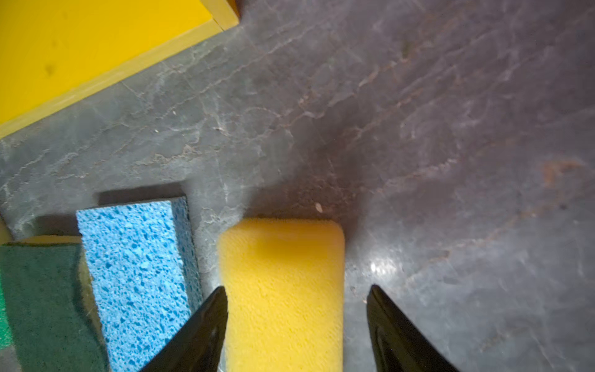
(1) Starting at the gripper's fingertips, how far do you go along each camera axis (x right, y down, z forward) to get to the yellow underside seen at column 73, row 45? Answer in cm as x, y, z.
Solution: (-14.0, -13.2, 3.9)
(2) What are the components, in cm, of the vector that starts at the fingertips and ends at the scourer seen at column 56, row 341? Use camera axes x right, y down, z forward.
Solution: (-16.6, 5.6, 5.3)
